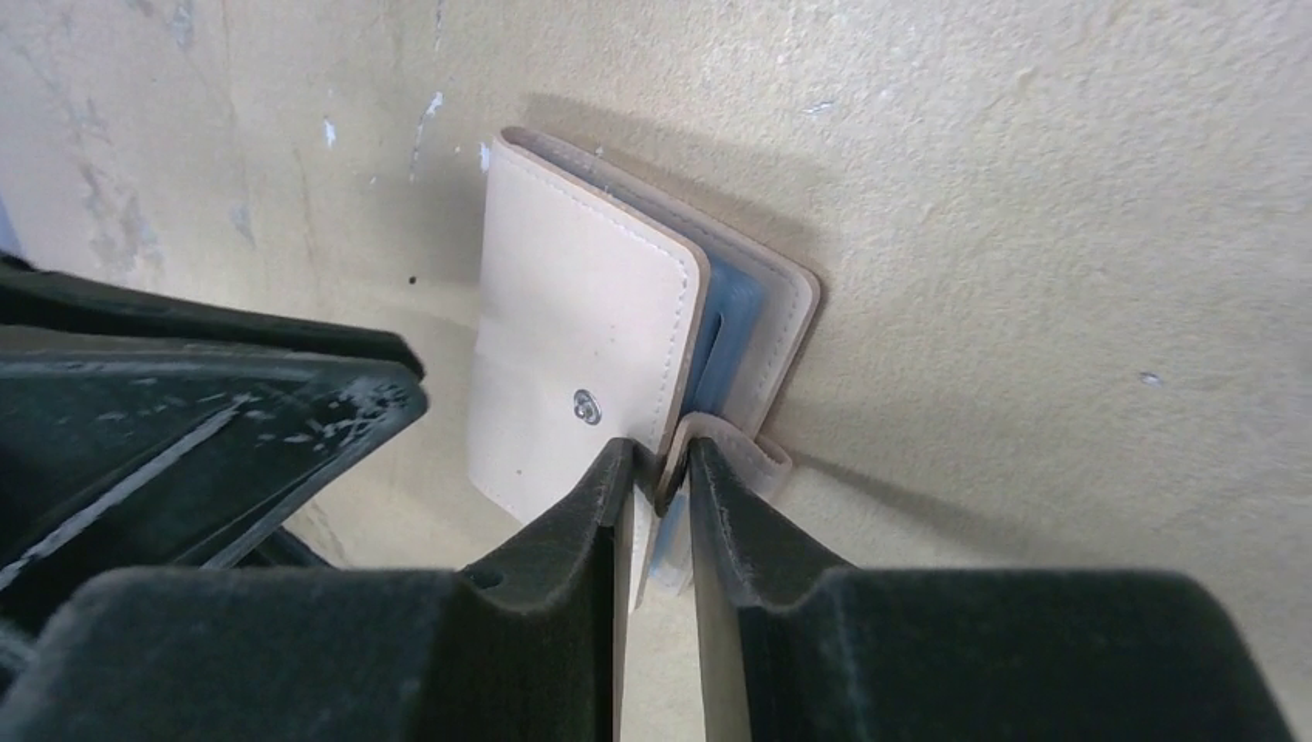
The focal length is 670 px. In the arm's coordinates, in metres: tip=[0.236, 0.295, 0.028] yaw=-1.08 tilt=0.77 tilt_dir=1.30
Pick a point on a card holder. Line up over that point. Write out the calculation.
Card holder: at (644, 316)
Where the gripper would land: (661, 450)
Error right in the image ≈ -0.001 m
Error up in the image ≈ 0.032 m
Image right, in the arm's axes = (cos(yaw), sin(yaw)) = (cos(-1.08), sin(-1.08)) = (0.471, -0.882)
Image up, in the arm's axes = (-sin(yaw), cos(yaw)) = (0.882, 0.471)
Move = error right × image right + error up × image up = -0.001 × (0.471, -0.882) + 0.032 × (0.882, 0.471) = (0.028, 0.016) m
New position = tip + move = (0.236, 0.295) + (0.028, 0.016) = (0.264, 0.311) m
Length of the move = √(0.028² + 0.016²) = 0.032 m
Lined up to begin with (within 0.02 m)? 0.032 ≥ 0.02, so no
